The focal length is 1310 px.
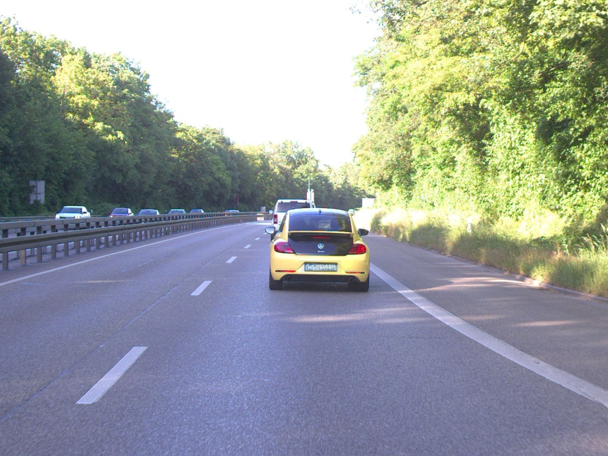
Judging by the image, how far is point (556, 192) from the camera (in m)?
42.1

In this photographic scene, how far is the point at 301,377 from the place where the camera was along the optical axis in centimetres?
1154

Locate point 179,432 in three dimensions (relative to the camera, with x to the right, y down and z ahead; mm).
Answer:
(-834, 1360, 8734)

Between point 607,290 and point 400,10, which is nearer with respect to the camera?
point 607,290

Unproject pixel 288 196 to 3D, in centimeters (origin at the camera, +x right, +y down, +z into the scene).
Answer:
(-61, -122, 5129)

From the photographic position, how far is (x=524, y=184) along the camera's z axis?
154ft

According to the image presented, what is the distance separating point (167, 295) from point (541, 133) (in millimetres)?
26973

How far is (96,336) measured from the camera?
14697 millimetres

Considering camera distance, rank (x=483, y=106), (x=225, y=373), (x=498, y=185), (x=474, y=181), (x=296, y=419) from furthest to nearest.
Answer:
(x=474, y=181)
(x=483, y=106)
(x=498, y=185)
(x=225, y=373)
(x=296, y=419)

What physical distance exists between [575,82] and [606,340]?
19.9 m

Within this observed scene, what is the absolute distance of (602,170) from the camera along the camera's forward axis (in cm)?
3753

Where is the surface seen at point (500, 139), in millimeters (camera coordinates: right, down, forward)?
(7740, -3484, 51471)

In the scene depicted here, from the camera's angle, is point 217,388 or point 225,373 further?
point 225,373

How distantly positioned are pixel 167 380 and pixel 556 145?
3069cm

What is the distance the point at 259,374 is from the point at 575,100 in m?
24.8

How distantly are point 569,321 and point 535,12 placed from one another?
19.3ft

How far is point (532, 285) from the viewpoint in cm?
2535

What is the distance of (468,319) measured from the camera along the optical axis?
17624 mm

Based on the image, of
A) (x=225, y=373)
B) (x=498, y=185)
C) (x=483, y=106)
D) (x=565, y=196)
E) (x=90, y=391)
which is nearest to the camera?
(x=90, y=391)

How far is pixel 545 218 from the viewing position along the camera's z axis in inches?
1726

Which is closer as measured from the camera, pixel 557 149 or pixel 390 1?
pixel 390 1

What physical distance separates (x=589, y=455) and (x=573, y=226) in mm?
28724

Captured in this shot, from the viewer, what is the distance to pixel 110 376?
1145 centimetres
